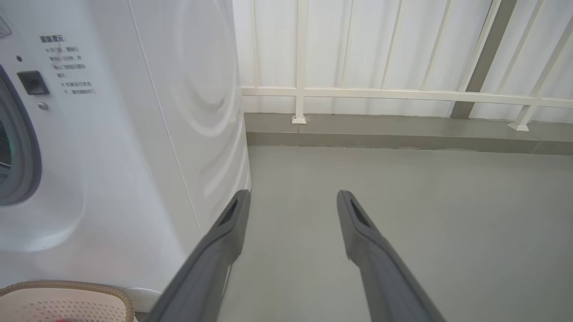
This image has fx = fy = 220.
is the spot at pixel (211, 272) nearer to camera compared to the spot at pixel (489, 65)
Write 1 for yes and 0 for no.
1
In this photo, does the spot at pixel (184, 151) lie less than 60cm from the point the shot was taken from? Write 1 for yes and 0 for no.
1
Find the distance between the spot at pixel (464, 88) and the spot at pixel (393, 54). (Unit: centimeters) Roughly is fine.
Estimated: 45cm.
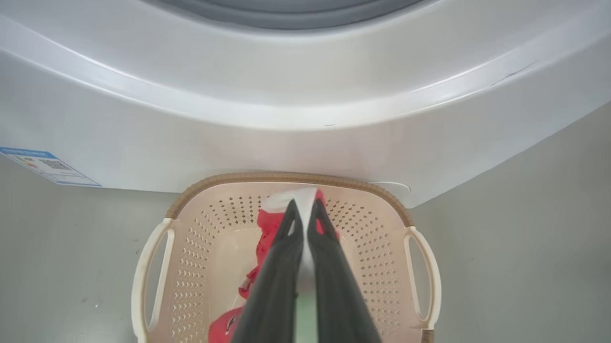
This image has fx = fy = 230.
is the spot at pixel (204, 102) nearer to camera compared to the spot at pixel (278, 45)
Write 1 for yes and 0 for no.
0
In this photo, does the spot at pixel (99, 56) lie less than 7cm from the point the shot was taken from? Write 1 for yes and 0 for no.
0
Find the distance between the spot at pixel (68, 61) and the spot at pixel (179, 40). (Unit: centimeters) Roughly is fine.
Estimated: 9cm.
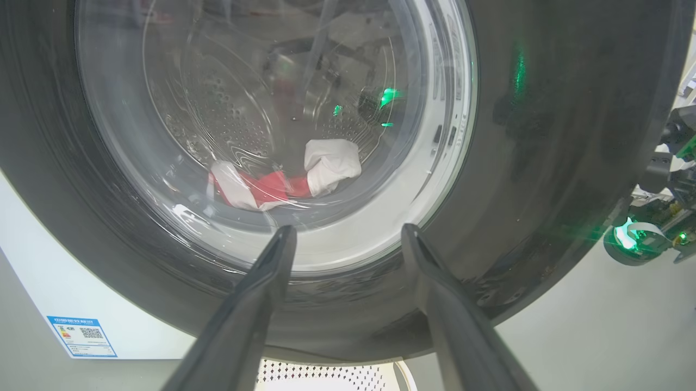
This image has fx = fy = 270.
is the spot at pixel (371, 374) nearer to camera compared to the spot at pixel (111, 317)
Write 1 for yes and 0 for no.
0
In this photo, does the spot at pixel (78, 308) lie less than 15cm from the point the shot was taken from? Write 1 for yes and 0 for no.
0
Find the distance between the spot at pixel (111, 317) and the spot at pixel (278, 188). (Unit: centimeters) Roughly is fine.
Estimated: 31cm.
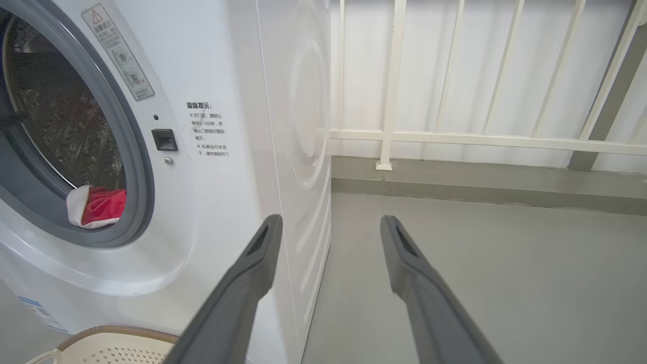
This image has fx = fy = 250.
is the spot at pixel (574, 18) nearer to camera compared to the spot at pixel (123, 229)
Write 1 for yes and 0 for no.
0
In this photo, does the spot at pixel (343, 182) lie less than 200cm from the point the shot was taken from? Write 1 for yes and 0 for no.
1
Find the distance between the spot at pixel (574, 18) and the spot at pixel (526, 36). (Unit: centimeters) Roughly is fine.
Estimated: 16cm.
